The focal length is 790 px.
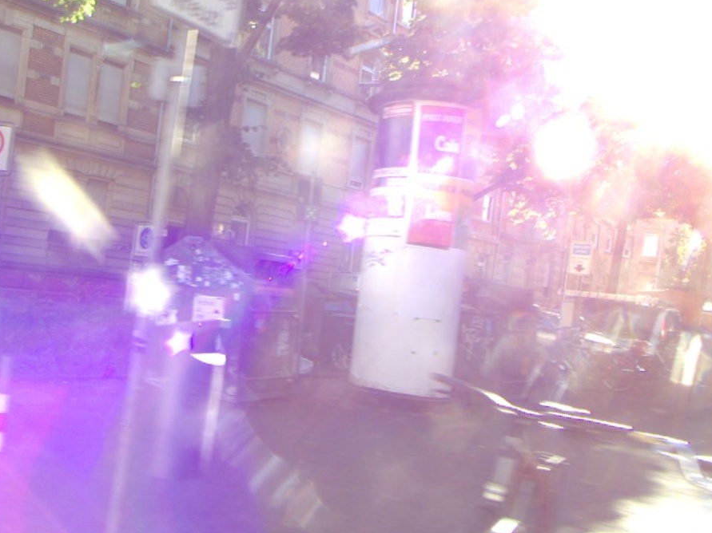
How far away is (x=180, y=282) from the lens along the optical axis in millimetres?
8987

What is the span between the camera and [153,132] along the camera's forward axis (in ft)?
84.9

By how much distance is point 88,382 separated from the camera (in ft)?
30.4

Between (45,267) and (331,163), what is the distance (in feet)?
45.1

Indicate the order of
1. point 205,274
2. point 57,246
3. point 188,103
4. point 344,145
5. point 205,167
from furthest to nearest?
point 344,145, point 57,246, point 205,167, point 205,274, point 188,103

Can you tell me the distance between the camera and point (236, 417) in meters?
8.14

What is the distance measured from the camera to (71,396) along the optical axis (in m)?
8.23

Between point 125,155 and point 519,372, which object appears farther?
point 125,155

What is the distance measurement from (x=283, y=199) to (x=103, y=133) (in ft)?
28.1

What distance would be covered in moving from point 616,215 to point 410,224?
17.0 m

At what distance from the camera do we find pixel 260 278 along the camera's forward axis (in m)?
9.48

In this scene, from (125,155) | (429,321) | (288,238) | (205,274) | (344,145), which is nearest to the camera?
(205,274)

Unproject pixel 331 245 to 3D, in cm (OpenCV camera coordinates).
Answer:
(-112, -84, 3340)

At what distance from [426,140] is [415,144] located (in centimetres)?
14

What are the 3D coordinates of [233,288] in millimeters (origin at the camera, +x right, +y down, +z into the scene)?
(-1369, 234, 8645)

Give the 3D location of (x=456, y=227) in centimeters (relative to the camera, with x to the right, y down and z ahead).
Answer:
(123, -47, 1030)

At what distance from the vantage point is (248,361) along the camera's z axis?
8680mm

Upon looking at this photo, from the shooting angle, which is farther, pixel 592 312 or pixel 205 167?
pixel 592 312

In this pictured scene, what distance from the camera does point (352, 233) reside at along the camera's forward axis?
34841 millimetres

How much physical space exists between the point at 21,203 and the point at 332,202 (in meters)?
14.0

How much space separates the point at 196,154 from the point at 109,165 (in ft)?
45.9

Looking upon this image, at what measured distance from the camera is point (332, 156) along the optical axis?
109 ft

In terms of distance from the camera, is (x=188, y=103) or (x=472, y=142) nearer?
(x=188, y=103)
